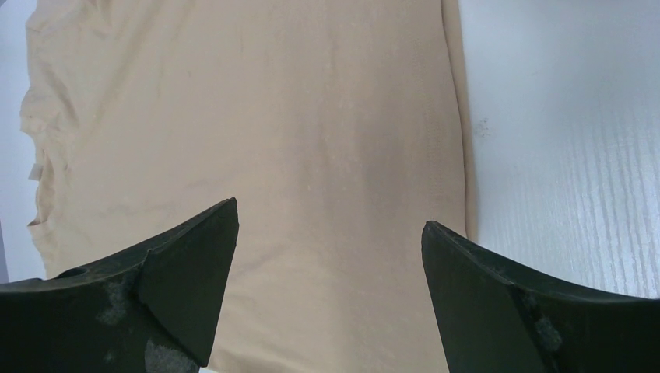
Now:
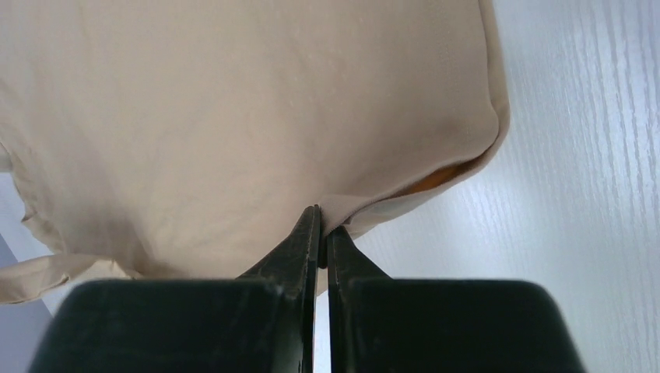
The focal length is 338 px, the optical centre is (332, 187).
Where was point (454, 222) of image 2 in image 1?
hidden
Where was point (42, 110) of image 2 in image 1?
[107, 164]
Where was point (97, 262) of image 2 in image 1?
hidden
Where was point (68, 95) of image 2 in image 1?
[137, 158]
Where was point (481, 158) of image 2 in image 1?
hidden
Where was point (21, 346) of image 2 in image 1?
out of view
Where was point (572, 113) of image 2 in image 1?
[576, 273]
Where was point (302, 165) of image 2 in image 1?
[336, 266]
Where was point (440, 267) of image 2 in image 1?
out of view
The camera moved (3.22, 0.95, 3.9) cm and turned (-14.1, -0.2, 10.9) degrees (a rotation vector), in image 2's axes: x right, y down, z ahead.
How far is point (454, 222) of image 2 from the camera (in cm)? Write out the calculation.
Same point in image 1: hidden, so can't triangulate
Depth by eye: about 21.1 cm
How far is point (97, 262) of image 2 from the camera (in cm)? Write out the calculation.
Same point in image 1: hidden, so can't triangulate
Depth by eye: about 35.7 cm
